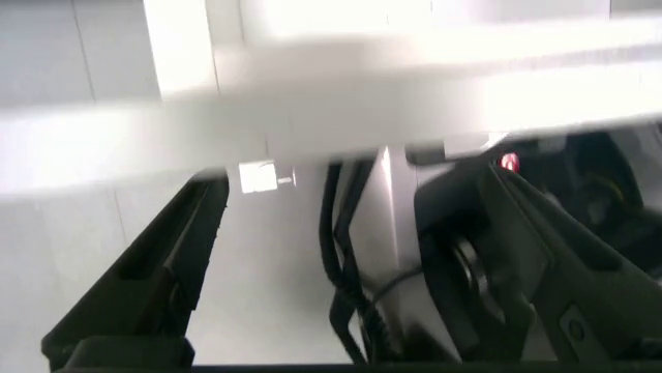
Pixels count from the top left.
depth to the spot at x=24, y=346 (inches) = 24.1
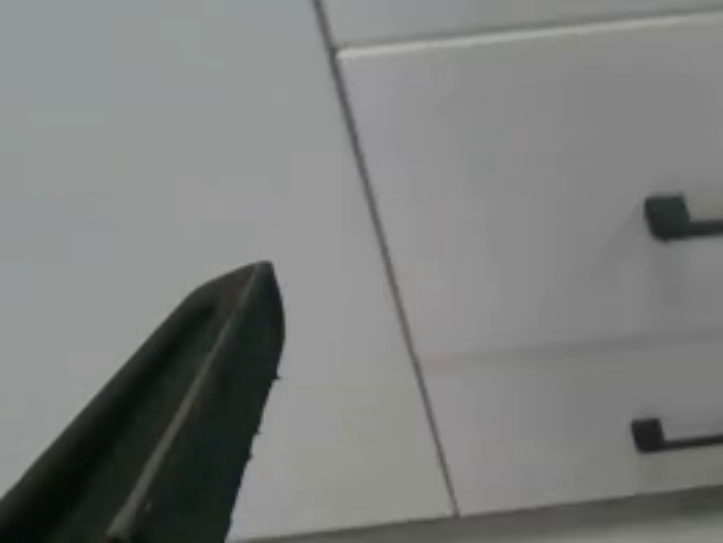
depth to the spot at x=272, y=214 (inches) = 19.2
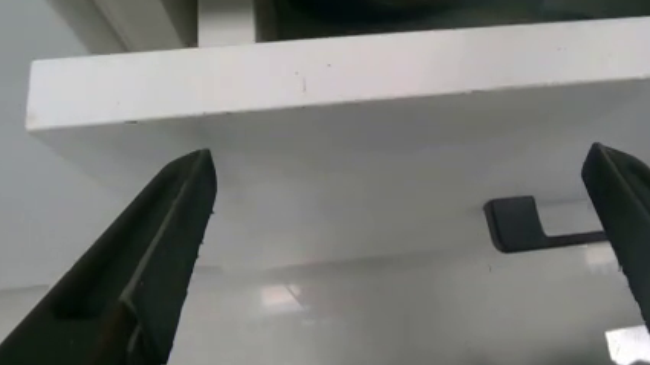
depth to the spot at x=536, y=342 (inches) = 24.0
